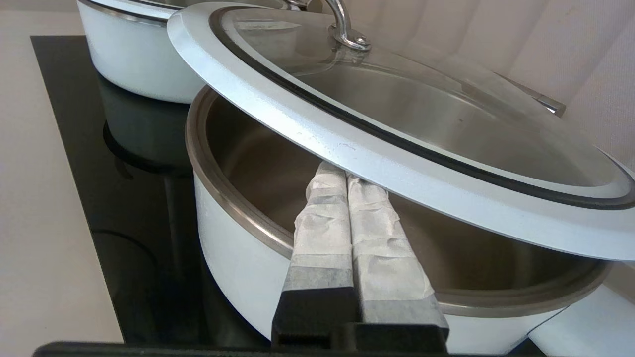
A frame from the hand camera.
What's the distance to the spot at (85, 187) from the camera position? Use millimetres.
302mm

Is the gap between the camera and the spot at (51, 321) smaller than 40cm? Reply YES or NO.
YES

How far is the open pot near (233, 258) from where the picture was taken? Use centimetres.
18.2cm

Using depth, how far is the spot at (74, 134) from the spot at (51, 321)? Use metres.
0.241m

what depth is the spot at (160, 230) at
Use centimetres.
27.8cm

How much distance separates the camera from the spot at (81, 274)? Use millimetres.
233mm

